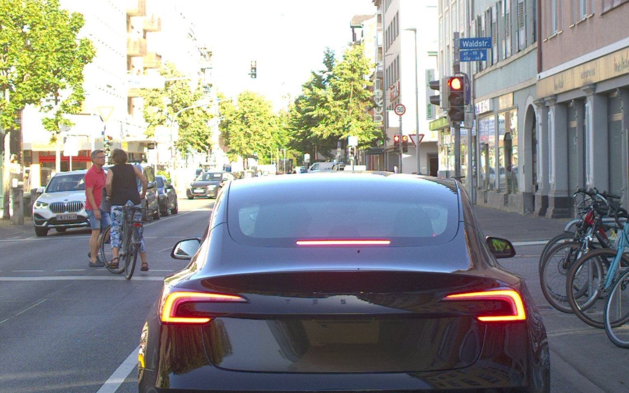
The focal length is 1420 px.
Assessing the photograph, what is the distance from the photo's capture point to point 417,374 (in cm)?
575

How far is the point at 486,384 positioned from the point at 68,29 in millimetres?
40413

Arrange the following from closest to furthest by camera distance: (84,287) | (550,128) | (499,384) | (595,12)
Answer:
(499,384) → (84,287) → (595,12) → (550,128)

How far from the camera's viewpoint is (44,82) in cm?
4427

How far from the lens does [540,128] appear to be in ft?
140

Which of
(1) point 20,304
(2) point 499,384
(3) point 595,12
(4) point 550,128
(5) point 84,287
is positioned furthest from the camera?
(4) point 550,128

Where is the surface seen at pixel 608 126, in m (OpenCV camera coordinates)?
(6.71, -1.58, 32.17)

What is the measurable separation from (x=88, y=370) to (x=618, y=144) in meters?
23.4

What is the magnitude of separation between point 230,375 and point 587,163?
3225 cm

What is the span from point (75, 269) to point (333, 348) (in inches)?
613

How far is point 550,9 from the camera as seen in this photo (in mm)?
39792

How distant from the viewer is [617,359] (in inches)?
421

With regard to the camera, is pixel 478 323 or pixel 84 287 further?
pixel 84 287

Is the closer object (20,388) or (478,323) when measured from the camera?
(478,323)

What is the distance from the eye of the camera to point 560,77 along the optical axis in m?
38.0

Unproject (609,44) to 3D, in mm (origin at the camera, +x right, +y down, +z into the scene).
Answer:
(6688, -3432, 31951)

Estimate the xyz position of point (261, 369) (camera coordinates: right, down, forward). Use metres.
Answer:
(-0.21, 0.69, 5.73)

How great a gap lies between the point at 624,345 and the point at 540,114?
31604 millimetres

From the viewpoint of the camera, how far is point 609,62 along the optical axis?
31356 millimetres

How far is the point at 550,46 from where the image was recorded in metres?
39.8

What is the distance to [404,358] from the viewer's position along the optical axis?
5721mm

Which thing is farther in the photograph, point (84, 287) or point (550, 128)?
point (550, 128)

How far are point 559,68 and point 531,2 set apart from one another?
4.78 m
